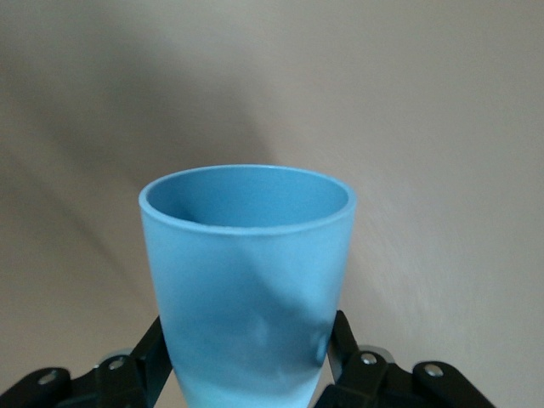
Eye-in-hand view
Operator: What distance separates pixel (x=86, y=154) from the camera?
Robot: 25.1 centimeters
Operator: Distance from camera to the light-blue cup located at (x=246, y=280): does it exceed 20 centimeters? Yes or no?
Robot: No
